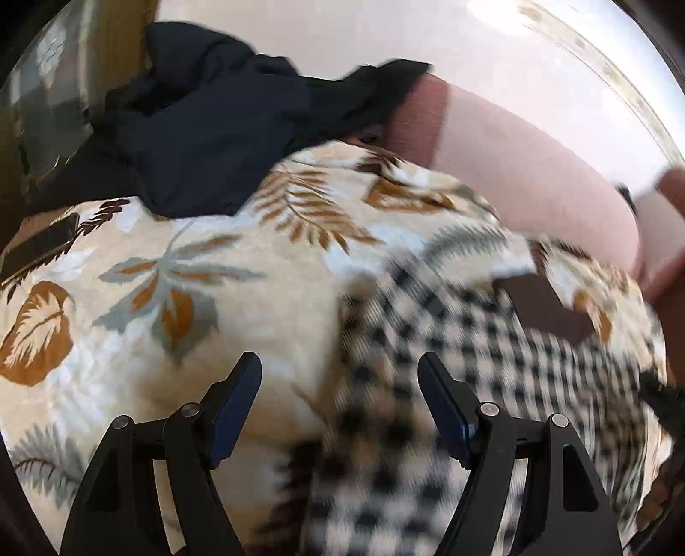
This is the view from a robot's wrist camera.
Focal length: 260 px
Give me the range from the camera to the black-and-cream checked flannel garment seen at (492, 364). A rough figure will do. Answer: 17 cm.
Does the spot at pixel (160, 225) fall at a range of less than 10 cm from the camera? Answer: No.
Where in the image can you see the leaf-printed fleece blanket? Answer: (129, 300)
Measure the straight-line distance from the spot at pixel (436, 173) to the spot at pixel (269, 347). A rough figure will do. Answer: 39 cm.
